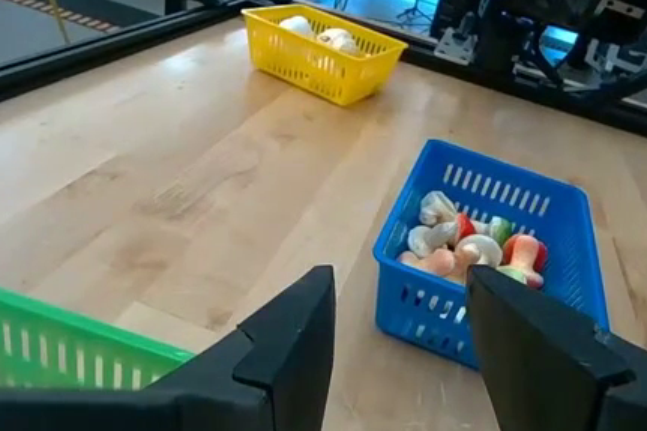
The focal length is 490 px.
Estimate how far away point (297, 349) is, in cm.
7.0
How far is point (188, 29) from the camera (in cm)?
59.6
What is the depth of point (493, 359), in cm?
9.2
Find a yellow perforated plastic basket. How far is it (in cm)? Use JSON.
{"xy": [344, 77], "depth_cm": 49.1}
